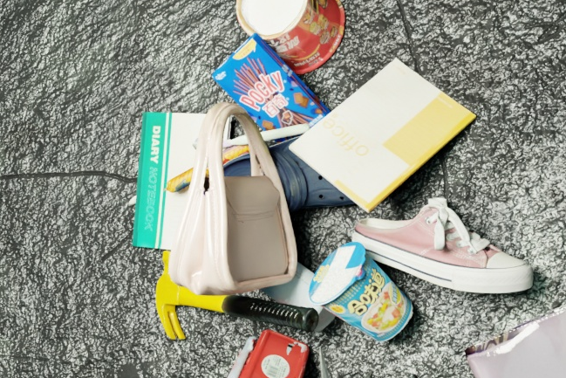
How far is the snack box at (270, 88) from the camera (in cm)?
110.8
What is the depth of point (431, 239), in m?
0.961
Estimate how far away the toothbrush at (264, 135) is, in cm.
113.0
